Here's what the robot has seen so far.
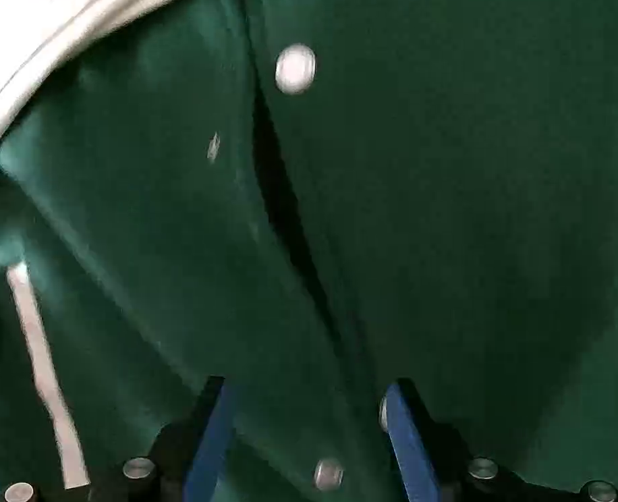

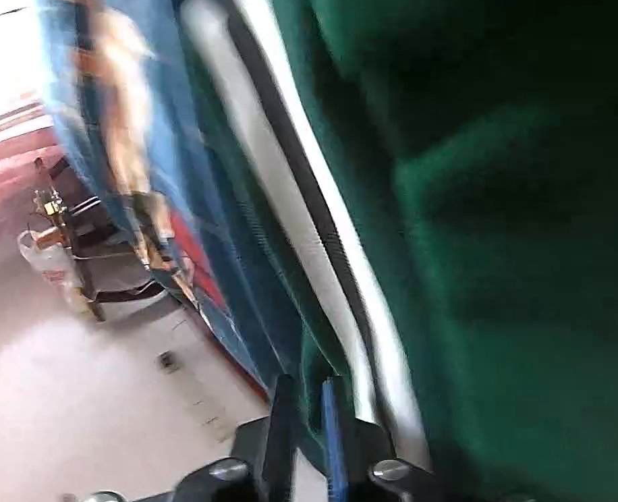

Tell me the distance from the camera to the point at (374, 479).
3.0 inches
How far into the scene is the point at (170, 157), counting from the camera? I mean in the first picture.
5.5 inches
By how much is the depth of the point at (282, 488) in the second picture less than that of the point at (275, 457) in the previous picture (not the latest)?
2.0 inches
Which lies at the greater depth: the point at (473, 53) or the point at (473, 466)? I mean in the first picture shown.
The point at (473, 53)
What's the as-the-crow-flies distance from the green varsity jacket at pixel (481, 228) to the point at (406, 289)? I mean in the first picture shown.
1.1 inches
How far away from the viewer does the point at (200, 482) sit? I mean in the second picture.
2.9 inches
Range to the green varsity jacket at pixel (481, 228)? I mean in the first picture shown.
4.6 inches
